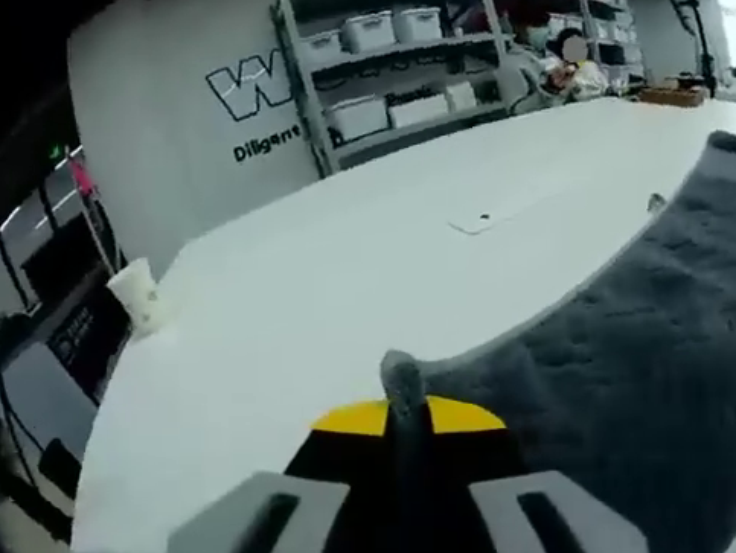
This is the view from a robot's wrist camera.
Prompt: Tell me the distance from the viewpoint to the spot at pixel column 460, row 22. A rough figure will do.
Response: 221 cm.

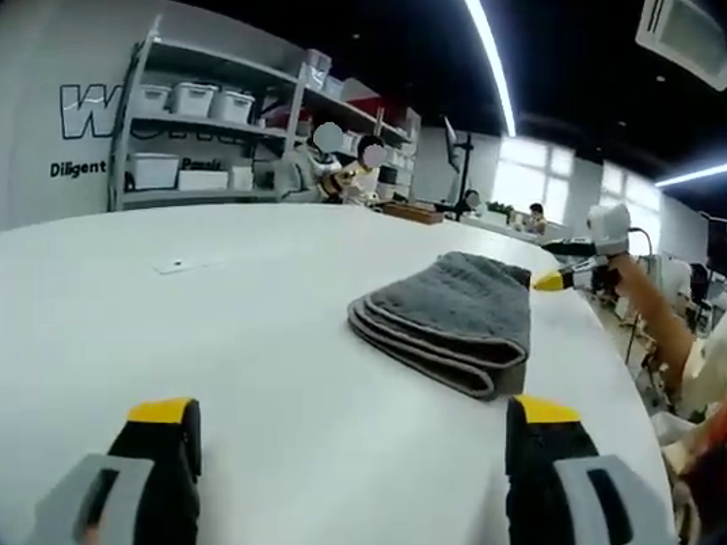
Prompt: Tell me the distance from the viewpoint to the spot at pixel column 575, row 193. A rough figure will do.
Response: 444 cm.

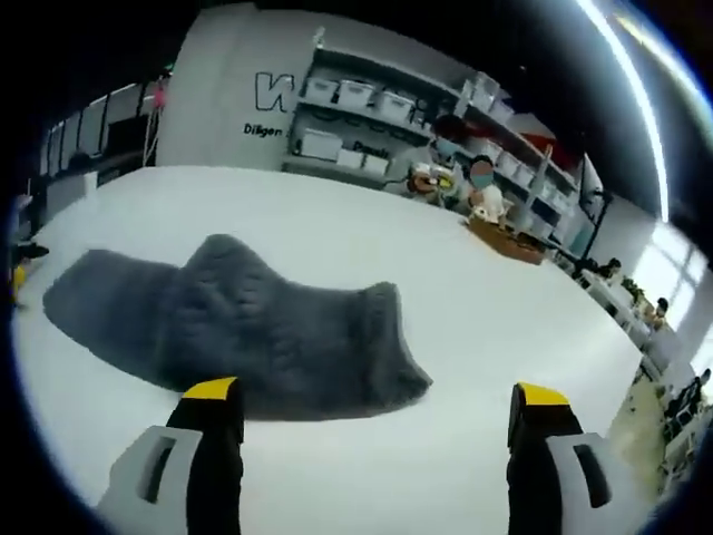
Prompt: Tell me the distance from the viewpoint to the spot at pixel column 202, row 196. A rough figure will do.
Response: 50 cm.

